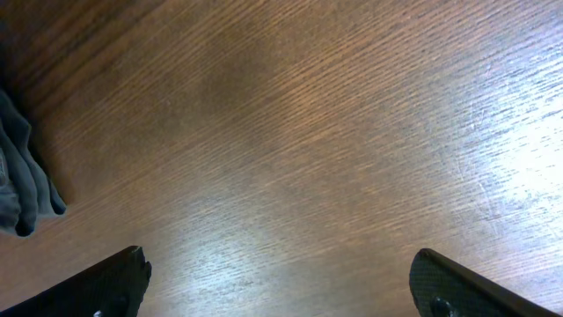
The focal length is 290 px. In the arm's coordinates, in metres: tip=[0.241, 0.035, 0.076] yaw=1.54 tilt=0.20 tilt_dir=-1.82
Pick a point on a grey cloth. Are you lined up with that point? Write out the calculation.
Grey cloth: pixel (26, 185)
Where the gripper would land: (308, 160)
Offset right in the picture: about -0.215 m
Offset up in the picture: about -0.035 m
Picture right, in the arm's axes = (cos(yaw), sin(yaw)) = (cos(1.54), sin(1.54)) = (0.031, 1.000)
Picture up, in the arm's axes = (-sin(yaw), cos(yaw)) = (-1.000, 0.031)
Move = offset right * picture right + offset up * picture up = -0.215 * (0.031, 1.000) + (-0.035) * (-1.000, 0.031) = (0.028, -0.216) m
New position = tip + move = (0.241, 0.035) + (0.028, -0.216) = (0.269, -0.181) m
Length of the move = sqrt(0.028^2 + (-0.216)^2) = 0.218 m
Lined up (within 0.02 m)? 0.218 >= 0.02, so no
